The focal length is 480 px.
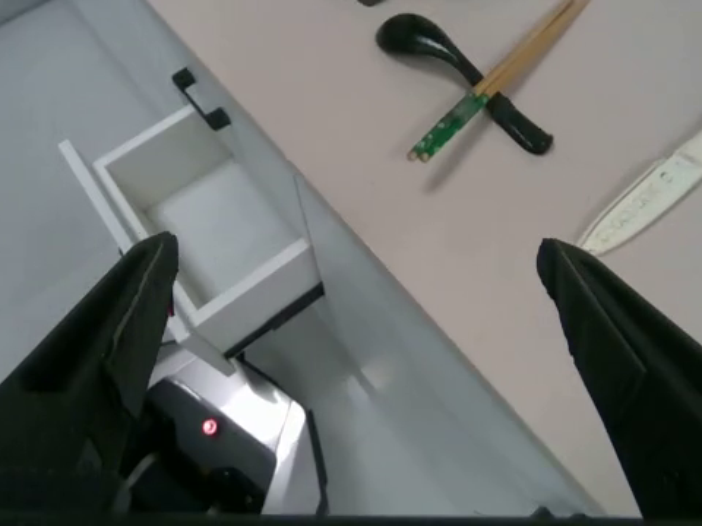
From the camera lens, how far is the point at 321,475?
0.842 m

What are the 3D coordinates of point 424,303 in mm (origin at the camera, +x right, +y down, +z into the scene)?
(48, 26, 321)

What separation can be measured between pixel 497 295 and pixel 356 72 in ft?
0.723

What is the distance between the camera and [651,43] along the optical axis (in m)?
0.427

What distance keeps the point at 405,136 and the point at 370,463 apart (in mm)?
785

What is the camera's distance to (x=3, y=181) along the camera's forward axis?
1.277 m

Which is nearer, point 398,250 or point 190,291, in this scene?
point 398,250

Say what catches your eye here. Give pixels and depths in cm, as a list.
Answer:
- spoon (454, 54): 38.0 cm

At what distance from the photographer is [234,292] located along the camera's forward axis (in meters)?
0.629

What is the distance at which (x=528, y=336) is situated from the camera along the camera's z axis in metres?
0.313

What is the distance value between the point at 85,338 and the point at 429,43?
0.373 metres

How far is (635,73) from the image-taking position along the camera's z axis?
0.411 meters

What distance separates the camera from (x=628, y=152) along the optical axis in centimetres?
37.7

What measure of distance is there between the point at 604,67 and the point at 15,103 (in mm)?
1581

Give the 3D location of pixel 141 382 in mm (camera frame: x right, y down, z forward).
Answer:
(-43, 24, 96)

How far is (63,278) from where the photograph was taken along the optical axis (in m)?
1.161

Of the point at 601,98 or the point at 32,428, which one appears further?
the point at 601,98

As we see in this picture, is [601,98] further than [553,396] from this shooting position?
Yes
